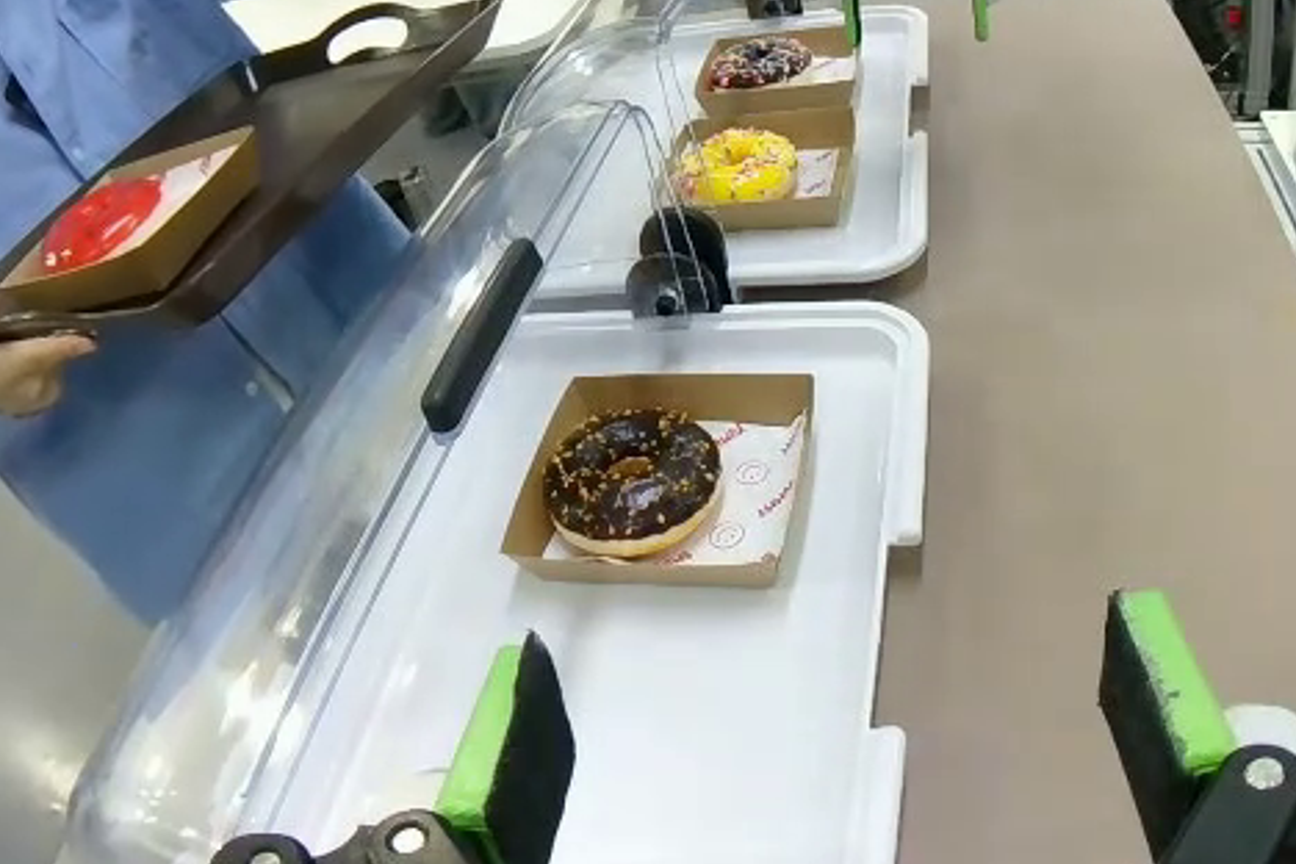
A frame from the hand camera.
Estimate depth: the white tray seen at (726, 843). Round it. 37 cm.
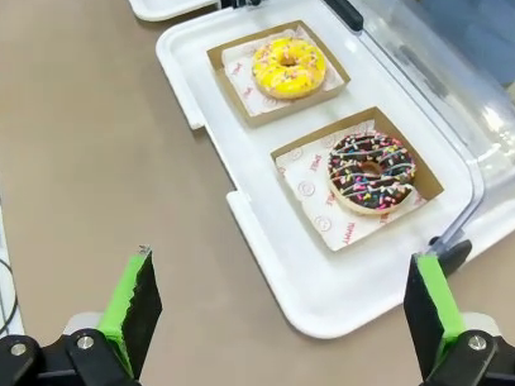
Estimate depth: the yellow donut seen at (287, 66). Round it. 57 cm.
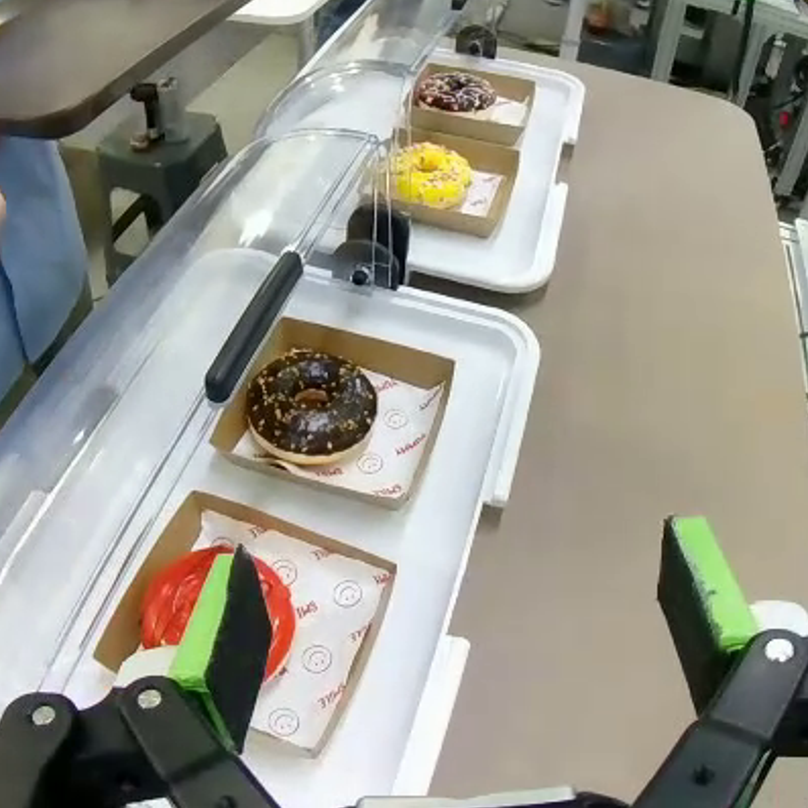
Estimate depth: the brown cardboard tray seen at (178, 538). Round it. 44 cm.
